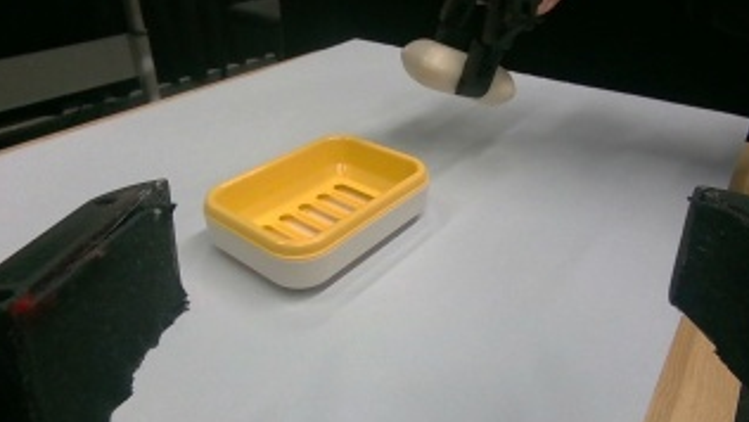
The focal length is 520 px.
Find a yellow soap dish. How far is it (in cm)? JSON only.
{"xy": [302, 214], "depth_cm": 33.6}
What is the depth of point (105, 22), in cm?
201.5
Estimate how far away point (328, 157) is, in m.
0.378
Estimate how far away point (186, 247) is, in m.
0.322
